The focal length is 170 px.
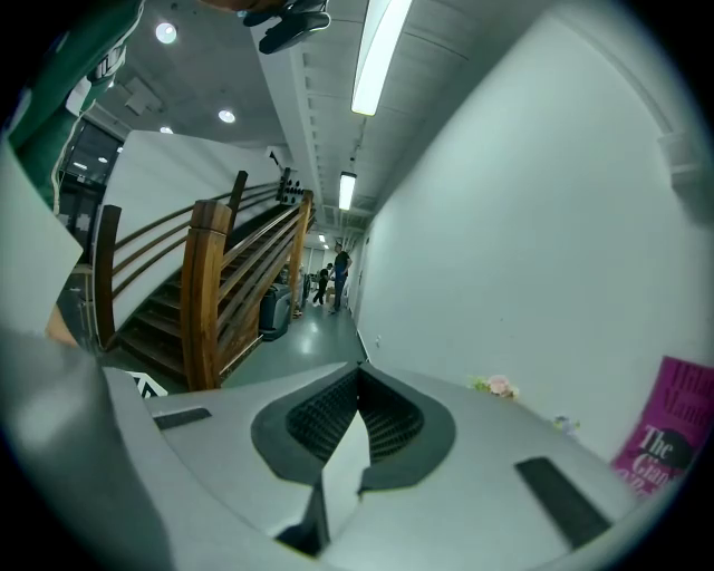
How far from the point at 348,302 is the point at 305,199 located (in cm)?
264.2

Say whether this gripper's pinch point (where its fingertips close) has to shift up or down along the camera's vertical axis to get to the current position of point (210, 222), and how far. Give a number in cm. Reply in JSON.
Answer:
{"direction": "up", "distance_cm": 35.2}

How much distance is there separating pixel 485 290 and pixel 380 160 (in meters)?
2.074

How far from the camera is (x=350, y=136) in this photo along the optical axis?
1.503 metres

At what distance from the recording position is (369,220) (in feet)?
11.275

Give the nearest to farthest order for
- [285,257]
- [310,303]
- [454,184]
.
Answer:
[454,184]
[285,257]
[310,303]

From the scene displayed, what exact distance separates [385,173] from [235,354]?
280.9cm

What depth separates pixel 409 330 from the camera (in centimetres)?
102.9

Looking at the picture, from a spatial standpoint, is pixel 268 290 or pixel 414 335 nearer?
pixel 414 335

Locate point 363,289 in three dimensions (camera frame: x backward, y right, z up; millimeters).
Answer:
(-2961, 118, -111)

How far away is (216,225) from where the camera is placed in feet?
2.272

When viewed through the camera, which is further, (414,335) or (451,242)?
(414,335)

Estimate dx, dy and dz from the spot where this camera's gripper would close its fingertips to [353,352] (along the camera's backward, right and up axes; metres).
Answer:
(-1.984, -0.037, -0.857)

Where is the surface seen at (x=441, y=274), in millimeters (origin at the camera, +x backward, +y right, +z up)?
(-797, 429, 42)

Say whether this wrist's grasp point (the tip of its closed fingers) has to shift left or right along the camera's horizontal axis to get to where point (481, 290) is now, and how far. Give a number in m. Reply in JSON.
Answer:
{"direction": "right", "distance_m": 0.455}

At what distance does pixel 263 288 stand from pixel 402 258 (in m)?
1.540

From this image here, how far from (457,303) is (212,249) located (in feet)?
3.905

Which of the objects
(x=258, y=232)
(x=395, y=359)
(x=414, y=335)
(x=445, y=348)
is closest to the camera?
(x=445, y=348)

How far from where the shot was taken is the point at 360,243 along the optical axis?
152.91 inches

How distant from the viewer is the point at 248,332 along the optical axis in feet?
4.995

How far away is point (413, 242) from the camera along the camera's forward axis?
1196 millimetres

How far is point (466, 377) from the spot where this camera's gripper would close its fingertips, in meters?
0.631

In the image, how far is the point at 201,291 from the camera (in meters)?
0.669

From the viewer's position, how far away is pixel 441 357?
0.673m

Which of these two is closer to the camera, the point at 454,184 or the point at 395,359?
the point at 454,184

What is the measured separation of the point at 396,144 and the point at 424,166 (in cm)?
72.3

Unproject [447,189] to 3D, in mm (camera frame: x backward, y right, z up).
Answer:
(-794, 507, 522)
